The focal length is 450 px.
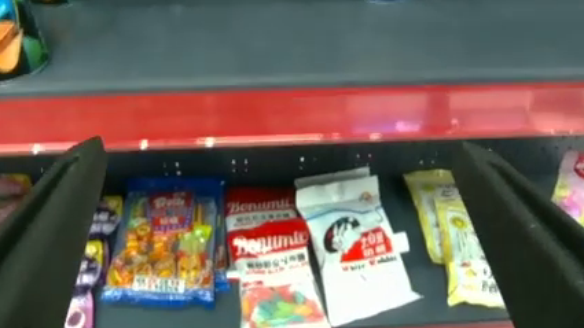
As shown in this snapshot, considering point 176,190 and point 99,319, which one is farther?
point 176,190

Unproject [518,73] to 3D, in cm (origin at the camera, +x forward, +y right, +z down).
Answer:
(35.5, 16.8, -6.7)

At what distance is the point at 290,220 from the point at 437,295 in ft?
0.790

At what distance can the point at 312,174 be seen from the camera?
81.2 cm

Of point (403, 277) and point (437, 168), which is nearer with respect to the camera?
point (403, 277)

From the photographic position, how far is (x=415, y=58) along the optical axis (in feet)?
1.201

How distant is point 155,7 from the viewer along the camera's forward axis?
0.426 metres

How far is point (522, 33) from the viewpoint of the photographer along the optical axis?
405 millimetres

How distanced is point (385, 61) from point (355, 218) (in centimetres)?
38.5

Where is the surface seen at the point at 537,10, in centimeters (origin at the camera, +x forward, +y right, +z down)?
(44.4, 22.6, -14.2)

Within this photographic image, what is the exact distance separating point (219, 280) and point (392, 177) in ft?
1.215

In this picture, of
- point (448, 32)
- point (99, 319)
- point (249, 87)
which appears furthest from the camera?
point (99, 319)

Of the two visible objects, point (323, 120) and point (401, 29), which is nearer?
point (323, 120)

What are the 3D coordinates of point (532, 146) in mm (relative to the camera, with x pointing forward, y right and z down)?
(842, 423, -31)

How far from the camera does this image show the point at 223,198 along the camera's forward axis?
760 mm

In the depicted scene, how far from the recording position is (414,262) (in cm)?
71.5

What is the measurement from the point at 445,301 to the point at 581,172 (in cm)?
25.3

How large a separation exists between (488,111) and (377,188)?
0.410 metres

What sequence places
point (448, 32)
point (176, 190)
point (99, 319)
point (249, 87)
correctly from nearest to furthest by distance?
point (249, 87), point (448, 32), point (99, 319), point (176, 190)

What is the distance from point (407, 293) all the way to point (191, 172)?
39.4 cm

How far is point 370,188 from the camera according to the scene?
2.475 ft

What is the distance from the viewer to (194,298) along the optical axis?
621 millimetres

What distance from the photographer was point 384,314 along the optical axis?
65.0 cm
